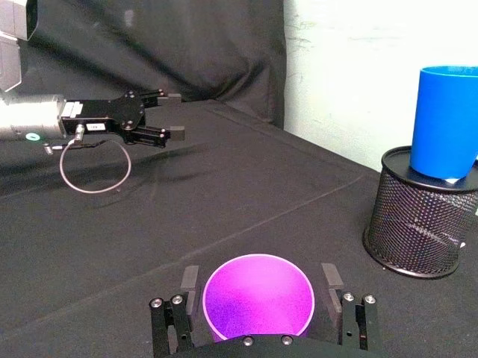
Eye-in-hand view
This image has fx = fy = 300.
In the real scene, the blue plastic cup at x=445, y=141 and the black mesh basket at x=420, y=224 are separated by 72 mm, point to point.
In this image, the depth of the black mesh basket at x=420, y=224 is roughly 248 mm.
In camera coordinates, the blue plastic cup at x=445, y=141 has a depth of 225 mm.
